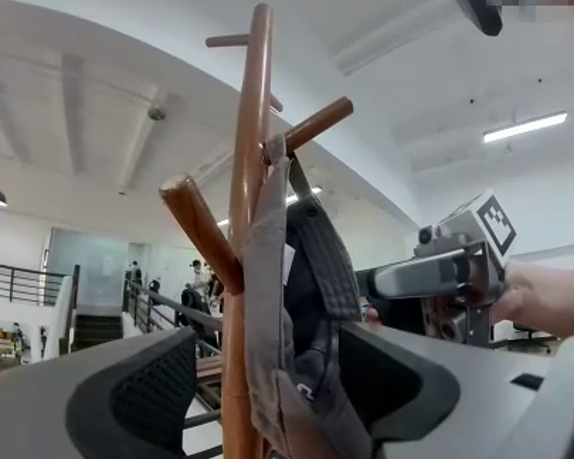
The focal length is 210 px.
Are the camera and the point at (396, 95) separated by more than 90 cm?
Yes.
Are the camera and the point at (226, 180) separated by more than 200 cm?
Yes.
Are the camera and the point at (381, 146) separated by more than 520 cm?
No.
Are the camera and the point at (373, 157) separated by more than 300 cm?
No.
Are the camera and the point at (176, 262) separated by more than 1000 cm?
No.
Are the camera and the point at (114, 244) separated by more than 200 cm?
Yes.
